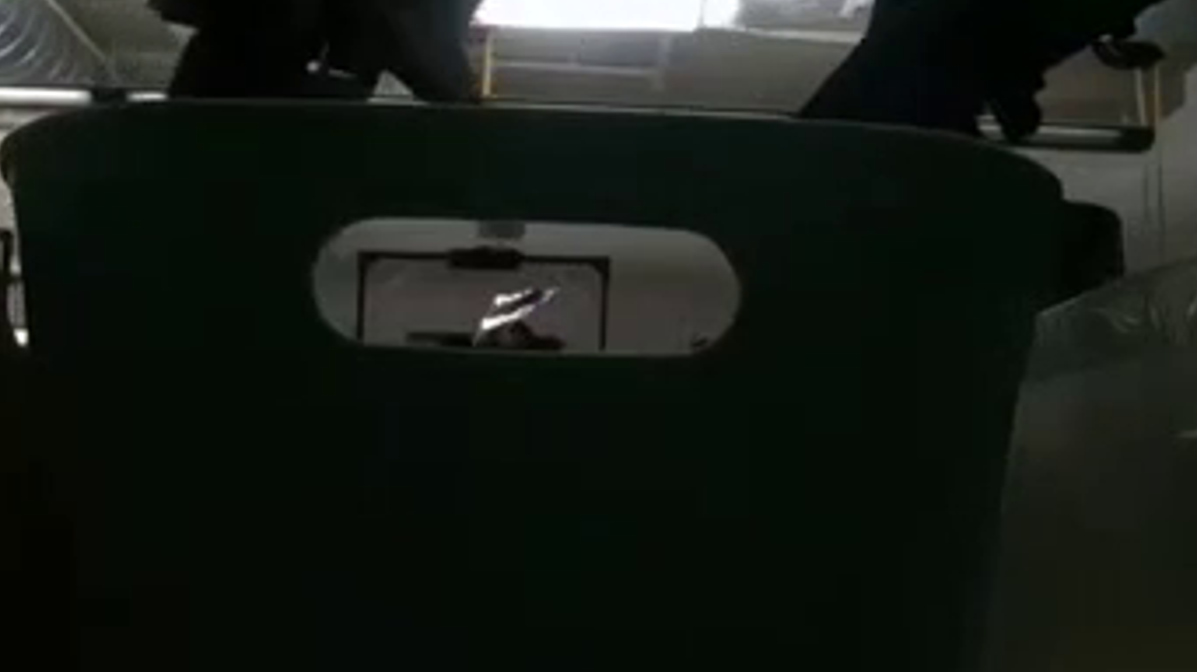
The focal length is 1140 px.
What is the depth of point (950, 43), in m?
0.434
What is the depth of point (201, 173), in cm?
37.0
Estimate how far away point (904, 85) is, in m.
0.490
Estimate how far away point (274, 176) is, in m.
0.392
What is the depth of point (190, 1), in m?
0.333
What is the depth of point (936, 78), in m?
0.469
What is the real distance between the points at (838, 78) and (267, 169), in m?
0.261
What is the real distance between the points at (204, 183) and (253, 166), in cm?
2.5
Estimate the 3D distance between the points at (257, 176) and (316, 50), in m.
0.049
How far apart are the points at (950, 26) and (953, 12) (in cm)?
0.5
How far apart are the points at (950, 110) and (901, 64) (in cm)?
6.3
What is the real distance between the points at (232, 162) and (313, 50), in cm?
4.6
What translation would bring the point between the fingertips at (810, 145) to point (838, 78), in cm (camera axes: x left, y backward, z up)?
-0.4, 4.1, 2.0
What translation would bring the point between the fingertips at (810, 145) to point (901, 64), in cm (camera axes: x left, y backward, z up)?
-2.9, 5.5, 2.2
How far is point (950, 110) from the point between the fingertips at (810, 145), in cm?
6.8
